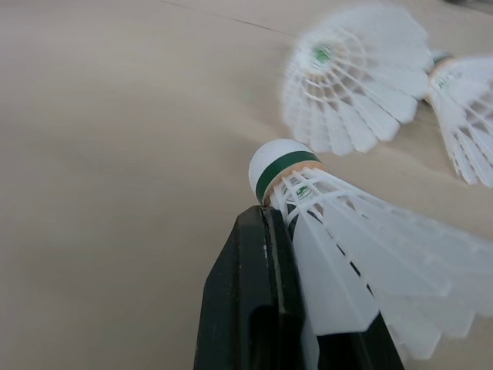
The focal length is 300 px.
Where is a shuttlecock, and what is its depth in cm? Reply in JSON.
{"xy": [357, 79], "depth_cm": 15.2}
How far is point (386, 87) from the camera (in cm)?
14.8
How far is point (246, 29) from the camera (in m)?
0.22
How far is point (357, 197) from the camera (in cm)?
8.4
